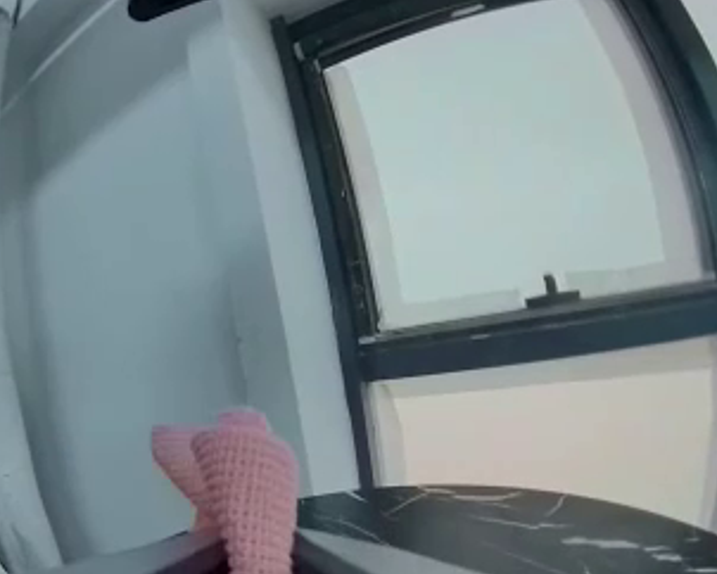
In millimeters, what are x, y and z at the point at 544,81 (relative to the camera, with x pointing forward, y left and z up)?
(787, -445, 478)

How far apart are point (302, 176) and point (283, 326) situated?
0.395 m

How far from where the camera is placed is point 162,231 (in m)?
0.621

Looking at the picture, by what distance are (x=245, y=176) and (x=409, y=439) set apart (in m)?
0.684

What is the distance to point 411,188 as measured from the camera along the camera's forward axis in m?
0.861

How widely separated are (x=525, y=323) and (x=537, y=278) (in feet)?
0.405

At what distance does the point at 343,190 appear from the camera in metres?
0.836

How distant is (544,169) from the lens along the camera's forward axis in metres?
0.794

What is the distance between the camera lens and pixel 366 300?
0.816m

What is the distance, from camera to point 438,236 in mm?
848

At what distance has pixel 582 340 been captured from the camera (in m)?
0.706

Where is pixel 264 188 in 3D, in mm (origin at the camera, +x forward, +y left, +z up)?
(576, 149, 167)

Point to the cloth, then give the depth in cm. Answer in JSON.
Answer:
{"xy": [248, 534], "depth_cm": 6.8}

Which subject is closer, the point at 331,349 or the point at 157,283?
the point at 157,283

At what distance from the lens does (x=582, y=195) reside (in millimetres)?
777

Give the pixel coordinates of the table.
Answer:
(623, 549)

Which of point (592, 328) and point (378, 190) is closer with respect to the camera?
point (592, 328)

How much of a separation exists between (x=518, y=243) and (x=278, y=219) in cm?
53.2

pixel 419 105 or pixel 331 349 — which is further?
pixel 419 105
